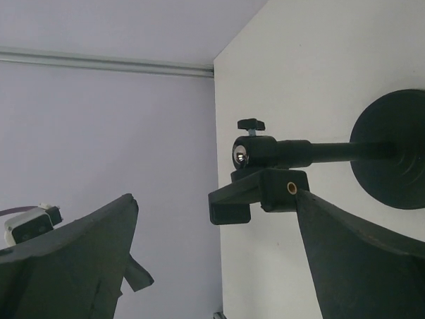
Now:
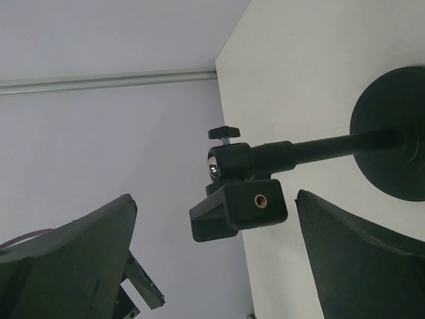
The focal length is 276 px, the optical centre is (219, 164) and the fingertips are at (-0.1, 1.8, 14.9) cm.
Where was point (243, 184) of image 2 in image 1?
[278, 171]
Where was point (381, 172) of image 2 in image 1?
[375, 180]
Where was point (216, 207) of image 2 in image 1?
[246, 191]
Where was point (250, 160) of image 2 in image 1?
[276, 152]
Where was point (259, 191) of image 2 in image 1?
[290, 179]
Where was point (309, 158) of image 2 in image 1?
[321, 158]
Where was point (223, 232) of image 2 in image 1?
[238, 218]
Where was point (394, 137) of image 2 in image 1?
[393, 150]
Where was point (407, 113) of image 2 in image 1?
[408, 129]
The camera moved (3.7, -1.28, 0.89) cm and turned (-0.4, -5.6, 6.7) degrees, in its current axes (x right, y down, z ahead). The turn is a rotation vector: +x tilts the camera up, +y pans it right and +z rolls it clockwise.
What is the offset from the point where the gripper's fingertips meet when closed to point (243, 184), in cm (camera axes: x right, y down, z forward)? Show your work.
Same point in image 1: (278, 171)
Lens distortion: small
With the camera's turn undone = (278, 171) rotated by (0.4, 5.6, -6.7) degrees = (307, 161)
Parallax in x = 307 − 243 = 64 px
Pixels from centre = 307 − 219 = 88 px
Depth = (focal length × move right − pixels from centre × move ahead) ÷ parallax = (276 × 3.7 − 88 × 0.89) ÷ 64 = (1021.2 − 78.32) ÷ 64 = 942.88 ÷ 64 = 14.7 cm
Right of the camera = (x − centre x) × depth ÷ focal length = (243 − 219) × 14.7 ÷ 276 = 1.3 cm
Down from the camera = (y − centre y) × depth ÷ focal length = (184 − 164) × 14.7 ÷ 276 = 1.1 cm
Offset = (right, down, depth) − fingertips = (1.3, 1.1, 14.7) − (-0.1, 1.8, 14.9) = (1.4, -0.7, -0.2) cm
Between the fingers? yes
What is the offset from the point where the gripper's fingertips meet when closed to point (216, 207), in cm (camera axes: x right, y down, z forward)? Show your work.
Same point in image 1: (246, 191)
Lens distortion: small
With the camera's turn undone = (246, 191) rotated by (0.4, 5.6, -6.7) degrees = (276, 184)
Parallax in x = 276 − 216 = 60 px
Pixels from centre = 276 − 219 = 57 px
Depth = (focal length × move right − pixels from centre × move ahead) ÷ parallax = (276 × 3.7 − 57 × 0.89) ÷ 60 = (1021.2 − 50.73) ÷ 60 = 970.47 ÷ 60 = 16.2 cm
Right of the camera = (x − centre x) × depth ÷ focal length = (216 − 219) × 16.2 ÷ 276 = -0.2 cm
Down from the camera = (y − centre y) × depth ÷ focal length = (207 − 164) × 16.2 ÷ 276 = 2.5 cm
Offset = (right, down, depth) − fingertips = (-0.2, 2.5, 16.2) − (-0.1, 1.8, 14.9) = (-0.1, 0.7, 1.3) cm
Between the fingers? maybe
